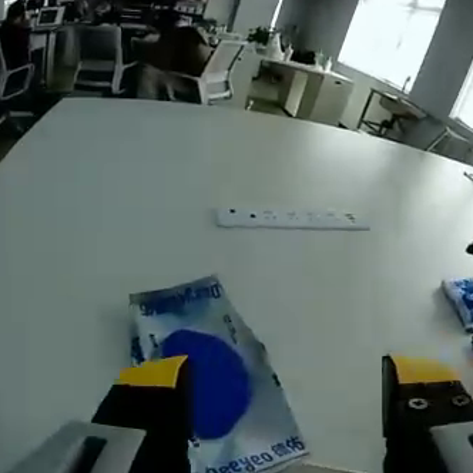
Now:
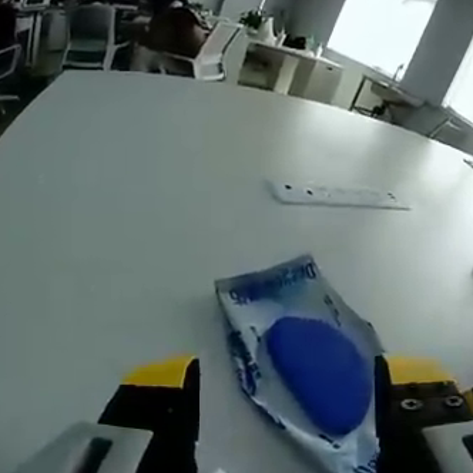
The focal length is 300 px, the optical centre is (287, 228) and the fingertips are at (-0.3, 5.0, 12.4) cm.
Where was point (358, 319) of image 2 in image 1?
[252, 338]
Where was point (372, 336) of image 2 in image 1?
[261, 355]
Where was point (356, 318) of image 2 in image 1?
[251, 337]
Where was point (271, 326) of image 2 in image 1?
[168, 336]
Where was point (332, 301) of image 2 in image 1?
[231, 320]
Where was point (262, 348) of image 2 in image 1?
[156, 353]
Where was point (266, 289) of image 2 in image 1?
[171, 304]
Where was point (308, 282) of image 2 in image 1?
[212, 301]
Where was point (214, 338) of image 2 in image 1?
[126, 343]
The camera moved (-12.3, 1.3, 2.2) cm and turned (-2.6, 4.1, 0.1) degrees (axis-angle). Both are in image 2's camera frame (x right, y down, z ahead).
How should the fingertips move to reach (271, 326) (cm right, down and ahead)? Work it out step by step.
Match in image 1: (168, 336)
Lens distortion: too large to triangulate
Depth by eye ≈ 24.0 cm
Right of the camera ≈ -1.4 cm
Down from the camera ≈ 8.2 cm
Offset = (right, down, depth) - fingertips = (-1.4, 8.2, 24.0) - (-0.3, 5.0, 12.4) = (-1.1, 3.2, 11.6) cm
Is that point where the fingertips would close? no
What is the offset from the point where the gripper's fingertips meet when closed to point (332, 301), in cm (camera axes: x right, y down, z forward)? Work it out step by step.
Match in image 1: (231, 320)
Lens distortion: small
Without the rotation = (231, 320) rotated by (2.6, -4.1, -0.1) degrees = (209, 307)
Shift in x = 209 - 332 = -123 px
Pixels from centre = 209 - 287 = -78 px
Depth = (focal length * move right - pixels from centre * move ahead) / shift = (300 * (-12.3) - (-78) * 2.2) / (-123) = (-3690 - (-171.6)) / (-123) = -3518.4 / (-123) = 28.6 cm
Right of the camera ≈ 4.4 cm
Down from the camera ≈ 7.2 cm
Offset = (right, down, depth) - fingertips = (4.4, 7.2, 28.6) - (-0.3, 5.0, 12.4) = (4.7, 2.2, 16.2) cm
Is that point where the fingertips would close? no
